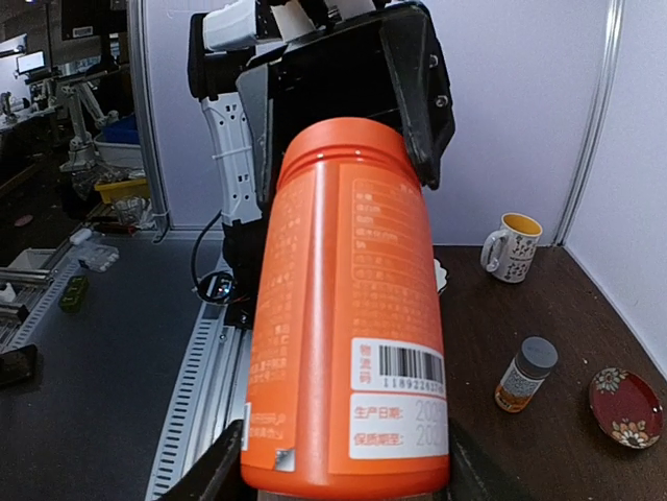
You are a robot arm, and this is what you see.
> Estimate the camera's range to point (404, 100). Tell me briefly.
The estimated depth of point (404, 100) from the camera is 11.2 cm.
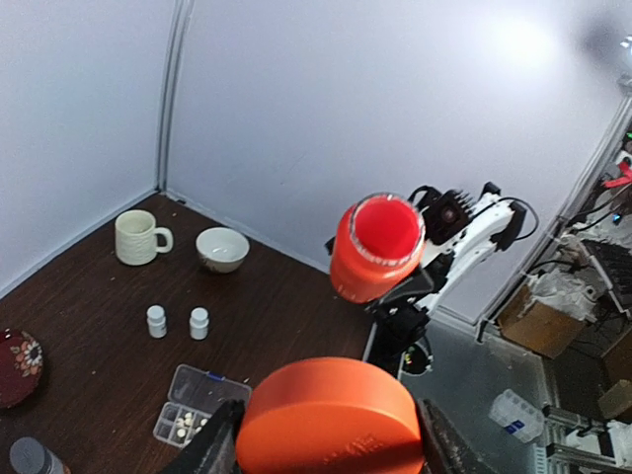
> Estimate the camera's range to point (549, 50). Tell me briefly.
The estimated depth of point (549, 50) from the camera is 48.4 cm.
